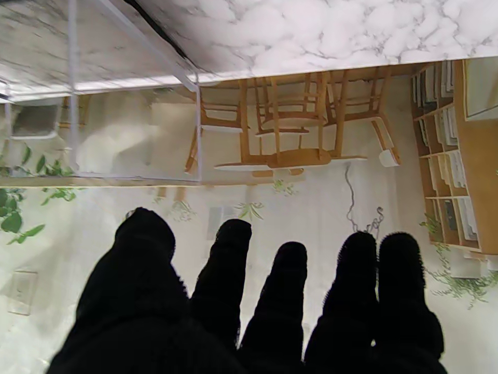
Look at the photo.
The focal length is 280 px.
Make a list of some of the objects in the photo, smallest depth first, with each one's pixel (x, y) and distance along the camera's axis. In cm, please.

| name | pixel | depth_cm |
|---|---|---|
| white plant pot | [461, 267] | 63.3 |
| book | [450, 215] | 66.6 |
| black cable | [375, 225] | 67.6 |
| book | [429, 72] | 77.1 |
| wooden chair | [343, 109] | 79.0 |
| wooden chair | [208, 122] | 84.9 |
| white wall switch | [23, 284] | 85.8 |

